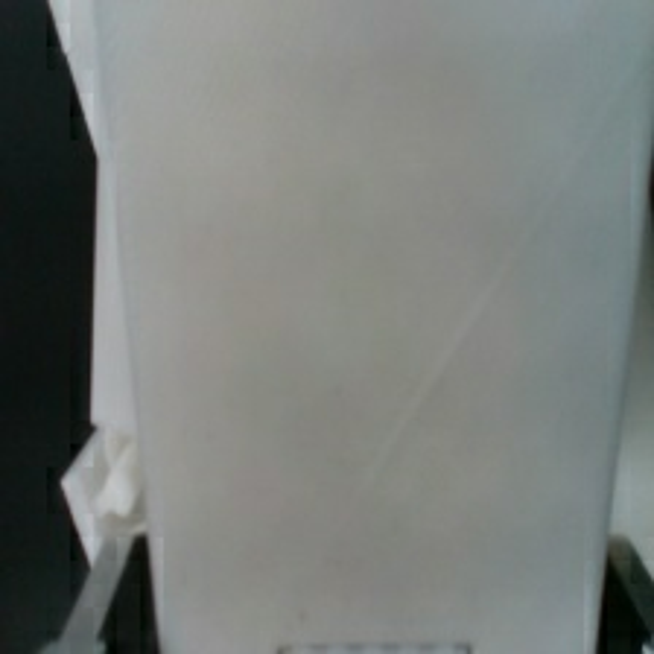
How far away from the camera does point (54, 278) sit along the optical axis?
9.11 inches

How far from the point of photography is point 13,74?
0.708 ft

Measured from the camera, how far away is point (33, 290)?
0.235m

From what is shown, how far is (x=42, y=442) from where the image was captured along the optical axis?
0.245m

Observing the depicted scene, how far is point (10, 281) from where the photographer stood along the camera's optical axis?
236 mm

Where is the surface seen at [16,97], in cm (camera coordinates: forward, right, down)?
(21.8, -14.9, -6.0)

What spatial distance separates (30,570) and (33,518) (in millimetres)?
20

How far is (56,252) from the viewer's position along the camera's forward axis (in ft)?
0.752

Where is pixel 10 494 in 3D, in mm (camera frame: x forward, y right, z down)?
(254, -177, 54)

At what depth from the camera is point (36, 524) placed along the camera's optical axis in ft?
0.835

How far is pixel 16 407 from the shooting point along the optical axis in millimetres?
245

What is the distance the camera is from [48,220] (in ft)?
0.744

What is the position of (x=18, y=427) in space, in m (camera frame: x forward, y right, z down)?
(0.246, -0.167, 0.032)
